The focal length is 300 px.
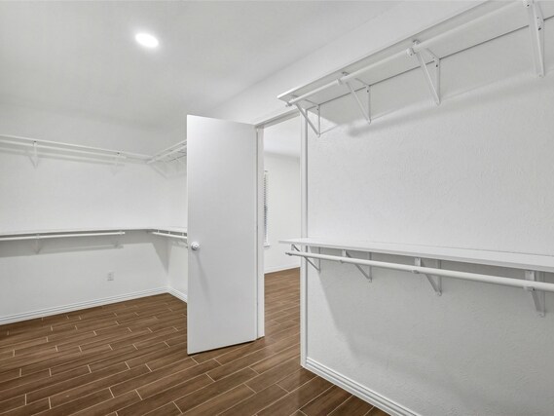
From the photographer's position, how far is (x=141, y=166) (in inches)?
169

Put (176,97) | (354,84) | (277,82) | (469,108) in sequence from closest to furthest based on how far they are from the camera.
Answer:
1. (469,108)
2. (354,84)
3. (277,82)
4. (176,97)

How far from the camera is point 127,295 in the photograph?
407 centimetres

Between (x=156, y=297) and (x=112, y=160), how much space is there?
1976 millimetres

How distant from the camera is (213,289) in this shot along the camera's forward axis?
261cm

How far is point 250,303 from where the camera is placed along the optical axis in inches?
110

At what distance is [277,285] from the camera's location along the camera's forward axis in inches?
191

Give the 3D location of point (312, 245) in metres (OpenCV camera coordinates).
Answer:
(0.22, 0.23, 1.83)

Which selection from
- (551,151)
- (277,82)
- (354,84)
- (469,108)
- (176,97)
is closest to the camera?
(551,151)

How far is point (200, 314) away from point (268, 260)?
135 inches

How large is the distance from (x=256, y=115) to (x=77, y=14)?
1.44m

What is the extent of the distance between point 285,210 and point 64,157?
3.83 m

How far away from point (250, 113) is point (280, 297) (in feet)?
8.41

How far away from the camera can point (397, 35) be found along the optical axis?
168 centimetres

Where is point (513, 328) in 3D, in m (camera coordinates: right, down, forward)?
(1.03, 0.53, 1.28)

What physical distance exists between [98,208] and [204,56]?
2.66 metres

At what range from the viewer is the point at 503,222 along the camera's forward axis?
132 centimetres

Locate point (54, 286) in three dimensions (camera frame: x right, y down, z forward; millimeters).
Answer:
(-2656, 940, 3564)

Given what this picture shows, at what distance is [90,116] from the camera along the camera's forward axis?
3.78 metres

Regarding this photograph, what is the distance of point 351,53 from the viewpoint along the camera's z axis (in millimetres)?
1942

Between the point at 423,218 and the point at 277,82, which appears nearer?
the point at 423,218

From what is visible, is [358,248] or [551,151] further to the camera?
[358,248]

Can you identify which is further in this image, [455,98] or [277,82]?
[277,82]
